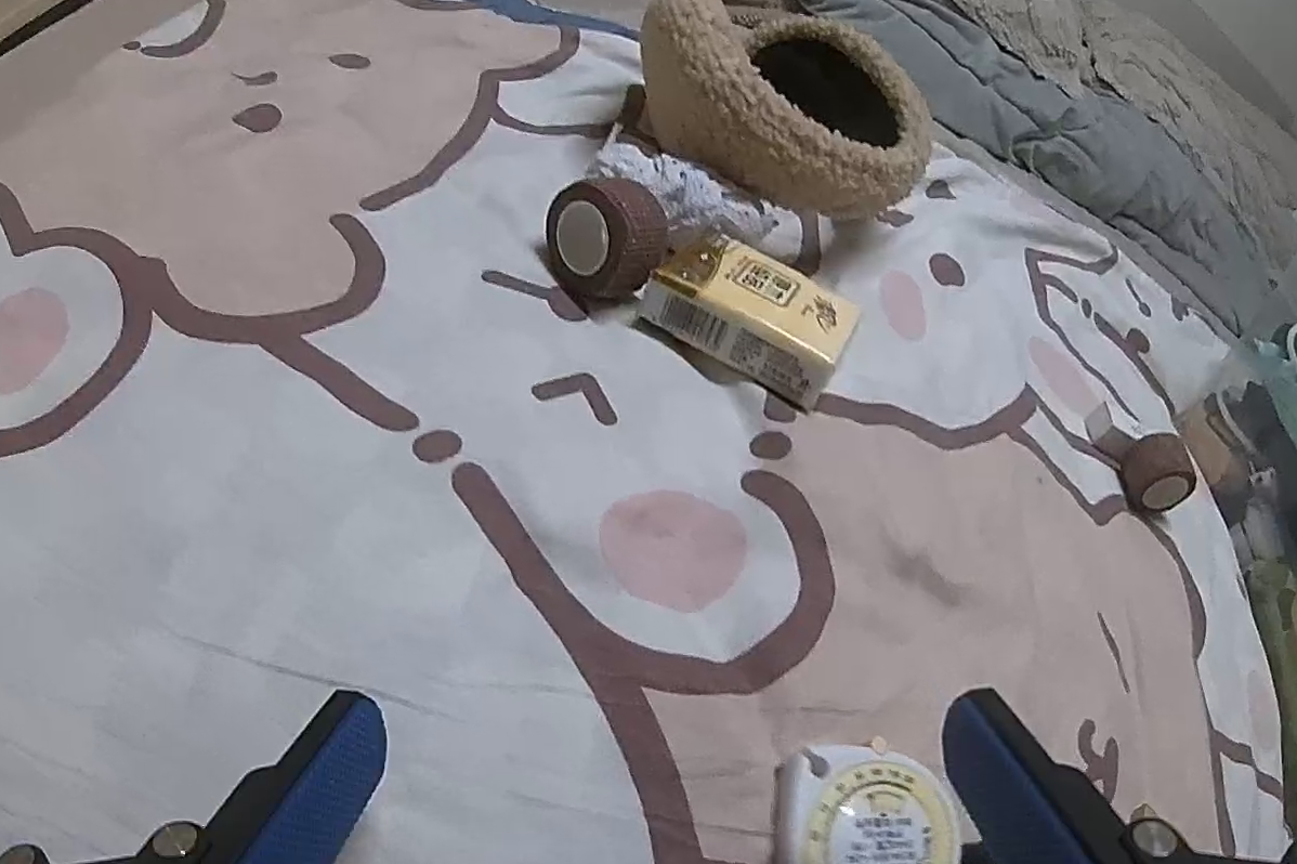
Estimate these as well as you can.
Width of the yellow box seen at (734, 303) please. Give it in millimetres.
About 71 mm across.

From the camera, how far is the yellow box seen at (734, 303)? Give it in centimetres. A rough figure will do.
About 23 cm.

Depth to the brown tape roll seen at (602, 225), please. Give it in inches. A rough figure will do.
The depth is 9 in.

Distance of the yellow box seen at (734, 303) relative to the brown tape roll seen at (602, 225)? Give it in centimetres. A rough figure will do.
It comes to 6 cm.

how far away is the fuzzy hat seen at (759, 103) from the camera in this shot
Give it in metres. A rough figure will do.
I'd say 0.23 m.

